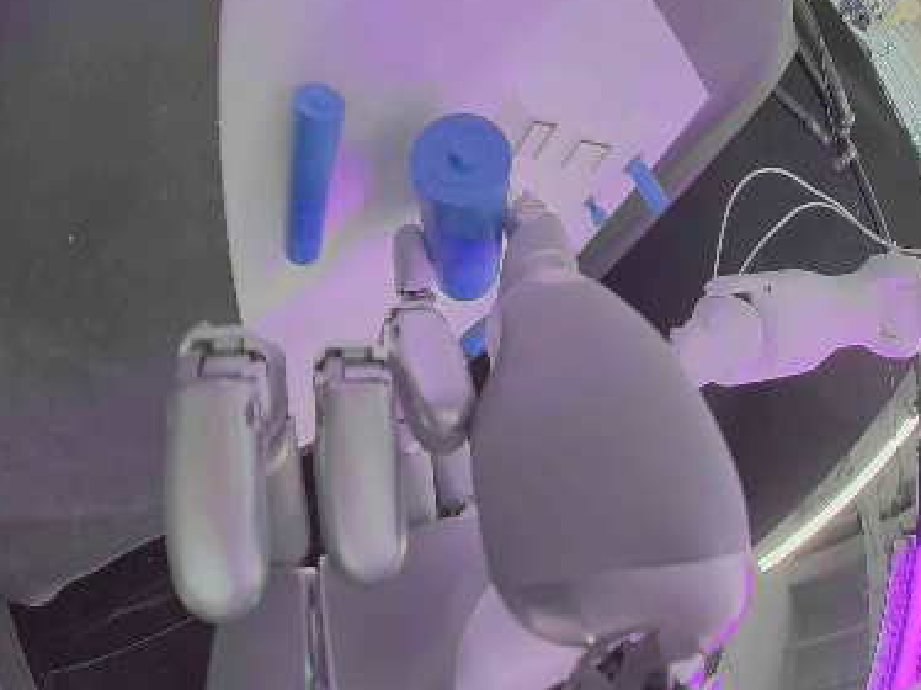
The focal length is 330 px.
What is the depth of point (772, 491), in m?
0.82
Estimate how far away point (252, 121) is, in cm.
7.0
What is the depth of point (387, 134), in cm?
10.6
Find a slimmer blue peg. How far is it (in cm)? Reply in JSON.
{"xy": [313, 168], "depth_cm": 7.8}
